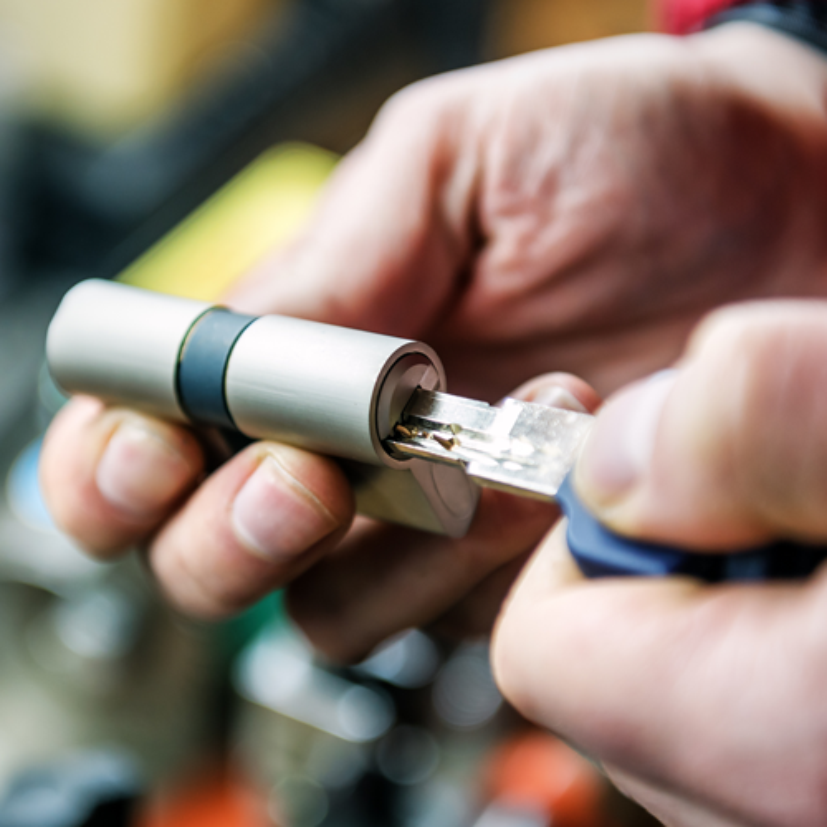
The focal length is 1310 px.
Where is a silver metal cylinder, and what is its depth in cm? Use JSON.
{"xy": [265, 386], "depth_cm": 18.0}
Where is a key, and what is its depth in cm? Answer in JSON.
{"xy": [493, 440], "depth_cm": 17.4}
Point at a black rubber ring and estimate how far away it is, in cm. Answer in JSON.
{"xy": [209, 366], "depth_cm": 18.4}
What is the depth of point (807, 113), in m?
0.267
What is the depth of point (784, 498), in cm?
14.4
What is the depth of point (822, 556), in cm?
15.0
